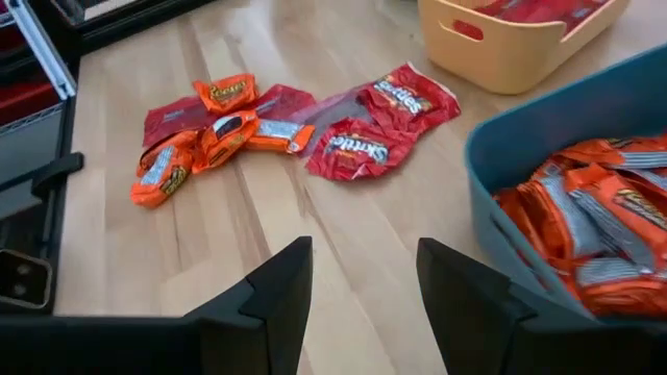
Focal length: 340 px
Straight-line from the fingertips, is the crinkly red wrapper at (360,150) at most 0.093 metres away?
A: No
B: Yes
A
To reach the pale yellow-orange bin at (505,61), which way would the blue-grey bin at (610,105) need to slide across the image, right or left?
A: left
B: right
A
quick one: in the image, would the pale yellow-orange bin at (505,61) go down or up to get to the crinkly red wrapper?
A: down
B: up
A
